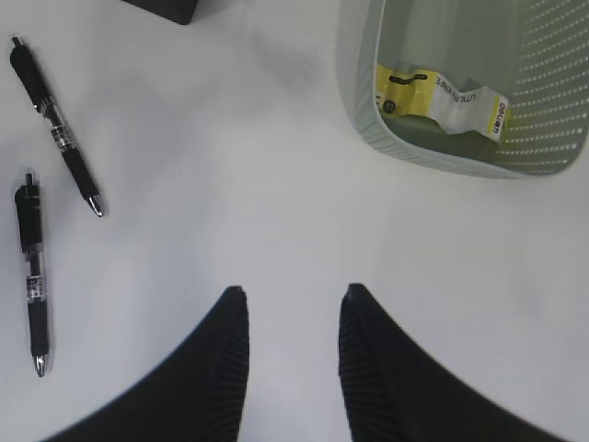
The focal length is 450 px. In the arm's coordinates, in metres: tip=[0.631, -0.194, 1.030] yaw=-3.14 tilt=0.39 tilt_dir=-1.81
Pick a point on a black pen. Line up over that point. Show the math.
Black pen: pixel (23, 62)
Going straight down, the gripper lands at: (256, 221)
Error right in the picture ≈ -0.171 m
Error up in the picture ≈ 0.119 m
Picture right, in the arm's axes = (cos(yaw), sin(yaw)) = (cos(-3.14), sin(-3.14)) = (-1.000, -0.002)
Picture up, in the arm's axes = (-sin(yaw), cos(yaw)) = (0.002, -1.000)
Move = error right × picture right + error up × picture up = -0.171 × (-1.000, -0.002) + 0.119 × (0.002, -1.000) = (0.171, -0.119) m
New position = tip + move = (0.631, -0.194) + (0.171, -0.119) = (0.802, -0.313) m
Distance to move = √(0.171² + (-0.119)²) = 0.208 m
Lined up to begin with (within 0.02 m)? 0.208 ≥ 0.02, so no
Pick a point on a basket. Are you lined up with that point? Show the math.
Basket: pixel (522, 48)
Going straight down, the gripper lands at: (256, 221)
Error right in the picture ≈ 0.226 m
Error up in the picture ≈ 0.145 m
Picture right, in the arm's axes = (cos(yaw), sin(yaw)) = (cos(-3.14), sin(-3.14)) = (-1.000, -0.002)
Picture up, in the arm's axes = (-sin(yaw), cos(yaw)) = (0.002, -1.000)
Move = error right × picture right + error up × picture up = 0.226 × (-1.000, -0.002) + 0.145 × (0.002, -1.000) = (-0.226, -0.145) m
New position = tip + move = (0.631, -0.194) + (-0.226, -0.145) = (0.405, -0.339) m
Distance to move = √((-0.226)² + (-0.145)²) = 0.269 m
Lined up (within 0.02 m)? 0.269 ≥ 0.02, so no
